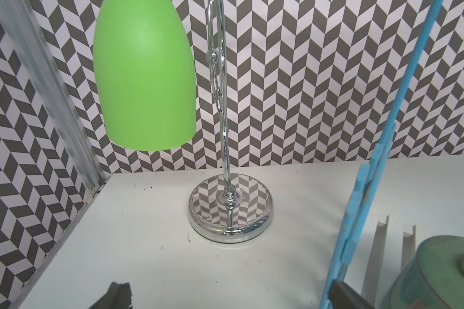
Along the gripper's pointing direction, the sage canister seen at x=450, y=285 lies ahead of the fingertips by 37 mm.
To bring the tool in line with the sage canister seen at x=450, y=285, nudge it right.
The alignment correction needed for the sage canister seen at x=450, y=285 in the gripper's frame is 169 mm to the right and 50 mm down.
